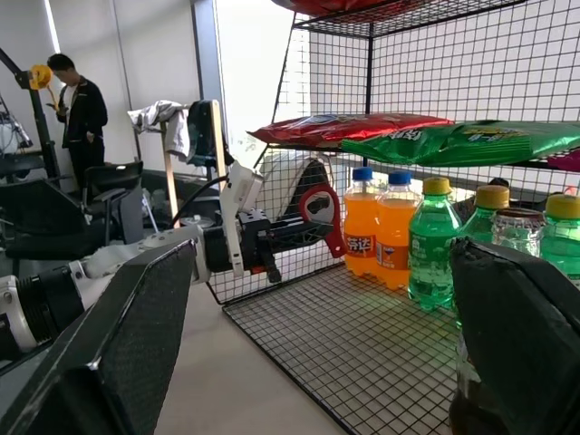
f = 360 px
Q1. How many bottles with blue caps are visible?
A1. Two bottles

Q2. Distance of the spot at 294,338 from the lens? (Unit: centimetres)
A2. 39.8 cm

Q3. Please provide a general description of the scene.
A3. A robotic arm extends toward a black wire shelf that holds drinks in bottles, with red and green packages on the level above. Two dark gripper jaws frame the foreground. In the background, a person in dark clothing stands near office chairs in a bright room.

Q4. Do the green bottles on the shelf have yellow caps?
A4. Yes, they do.

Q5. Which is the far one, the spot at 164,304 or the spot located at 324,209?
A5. The spot located at 324,209

